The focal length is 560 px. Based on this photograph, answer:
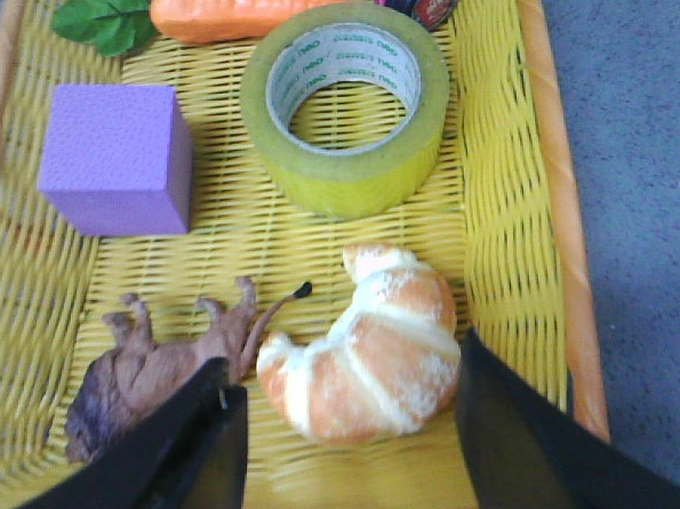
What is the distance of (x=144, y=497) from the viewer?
0.069 metres

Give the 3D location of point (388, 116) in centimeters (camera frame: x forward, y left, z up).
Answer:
(34.8, -3.0, 8.6)

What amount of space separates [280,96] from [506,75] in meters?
0.122

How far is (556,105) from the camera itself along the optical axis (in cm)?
26.5

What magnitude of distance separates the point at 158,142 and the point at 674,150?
0.288m

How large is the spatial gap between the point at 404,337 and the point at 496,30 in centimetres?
18.1

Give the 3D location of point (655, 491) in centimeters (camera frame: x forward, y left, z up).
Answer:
(6.6, -3.6, -2.7)

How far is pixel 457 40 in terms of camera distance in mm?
351

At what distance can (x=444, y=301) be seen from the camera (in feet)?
0.847

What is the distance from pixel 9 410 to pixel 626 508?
0.286 m

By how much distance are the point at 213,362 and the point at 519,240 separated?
7.67 inches

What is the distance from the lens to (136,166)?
275 millimetres

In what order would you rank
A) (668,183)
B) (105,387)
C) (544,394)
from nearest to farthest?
(544,394)
(105,387)
(668,183)

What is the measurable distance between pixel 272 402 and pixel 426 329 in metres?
0.078

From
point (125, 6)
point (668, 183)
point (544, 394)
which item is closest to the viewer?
point (544, 394)

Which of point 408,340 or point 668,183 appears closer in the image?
point 408,340

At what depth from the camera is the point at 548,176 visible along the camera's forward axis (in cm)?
25.7

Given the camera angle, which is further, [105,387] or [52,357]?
[52,357]

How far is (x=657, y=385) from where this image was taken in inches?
11.16

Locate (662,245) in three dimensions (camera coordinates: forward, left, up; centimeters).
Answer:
(30.8, -17.4, 0.5)

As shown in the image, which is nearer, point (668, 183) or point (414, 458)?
point (414, 458)

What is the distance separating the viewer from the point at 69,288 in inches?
12.26

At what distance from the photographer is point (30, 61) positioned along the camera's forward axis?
1.060 ft
